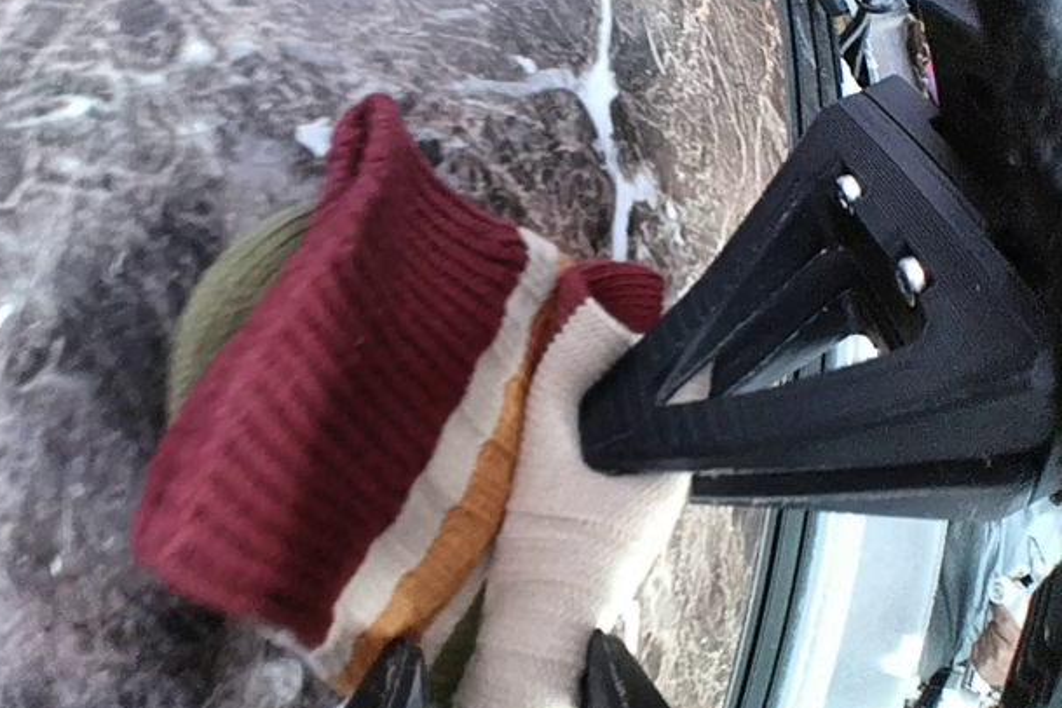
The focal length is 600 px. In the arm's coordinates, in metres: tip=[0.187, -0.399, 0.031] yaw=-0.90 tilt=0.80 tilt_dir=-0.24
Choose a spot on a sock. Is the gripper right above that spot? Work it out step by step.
Sock: pixel (583, 536)
Going straight down, the gripper lands at: (502, 658)
Offset right in the image ≈ 0.013 m
Offset up in the image ≈ 0.020 m
Image right, in the arm's axes = (cos(yaw), sin(yaw)) = (cos(-0.90), sin(-0.90)) = (0.622, -0.783)
Image up, in the arm's axes = (-sin(yaw), cos(yaw)) = (0.783, 0.622)
Move = offset right × image right + offset up × image up = 0.013 × (0.622, -0.783) + 0.020 × (0.783, 0.622) = (0.024, 0.002) m
Goal = tip + move = (0.187, -0.399) + (0.024, 0.002) = (0.211, -0.397) m
Length of the move = √(0.024² + 0.002²) = 0.024 m
Lined up (within 0.02 m)? 0.024 ≥ 0.02, so no
